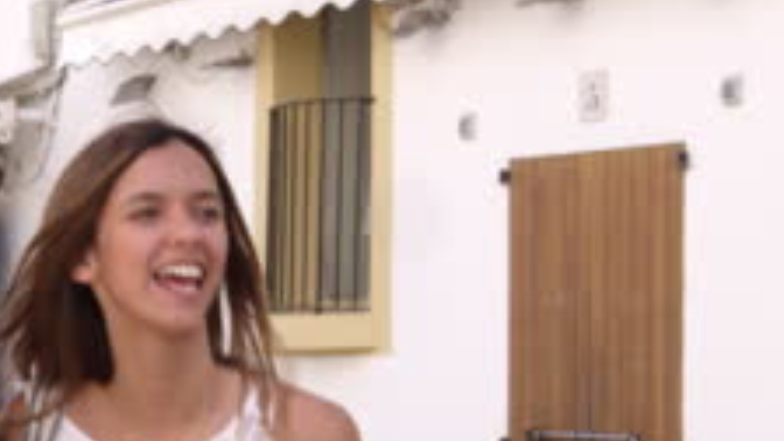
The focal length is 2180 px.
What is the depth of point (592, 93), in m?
8.58
